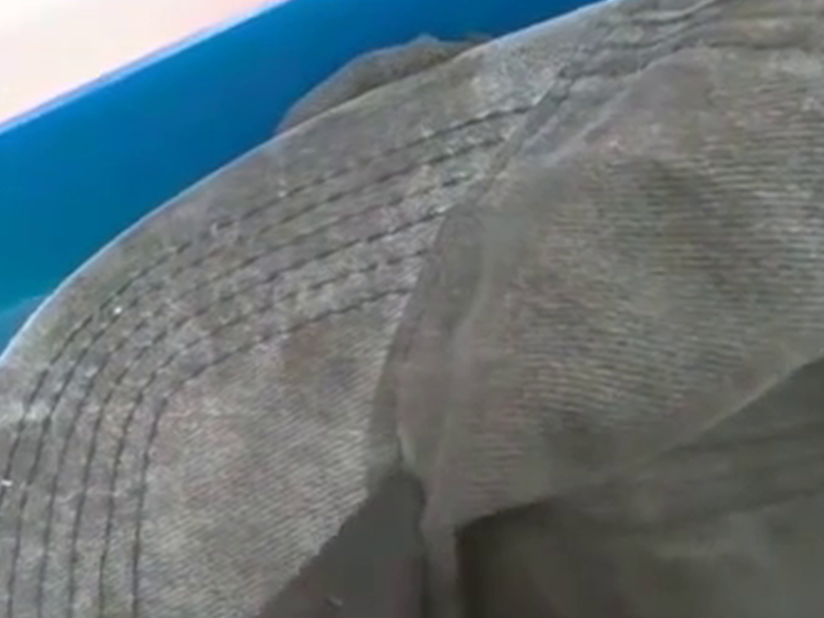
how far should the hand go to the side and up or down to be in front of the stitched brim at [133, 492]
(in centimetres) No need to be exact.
4 to the left / 0 up

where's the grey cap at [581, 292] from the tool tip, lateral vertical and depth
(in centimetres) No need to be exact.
1 to the right / 3 up / 1 back

